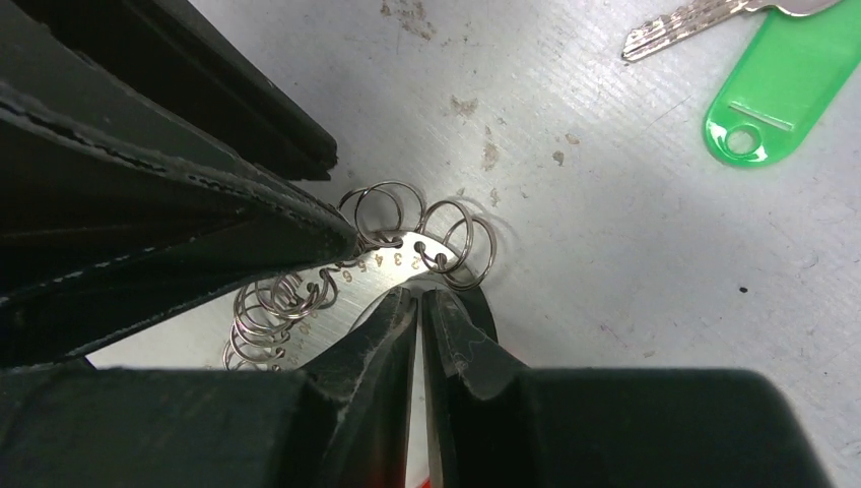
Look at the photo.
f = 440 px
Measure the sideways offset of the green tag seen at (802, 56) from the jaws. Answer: For the green tag seen at (802, 56): 93 millimeters to the right.
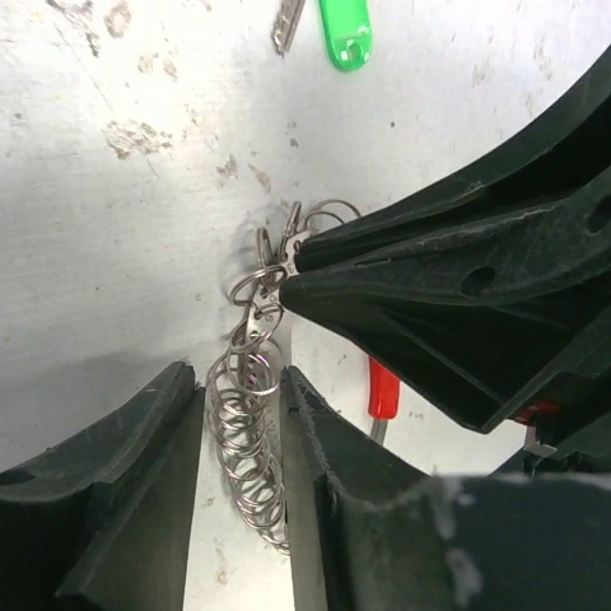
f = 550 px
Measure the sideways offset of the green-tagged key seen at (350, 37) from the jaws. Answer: For the green-tagged key seen at (350, 37): 40 millimeters to the right.
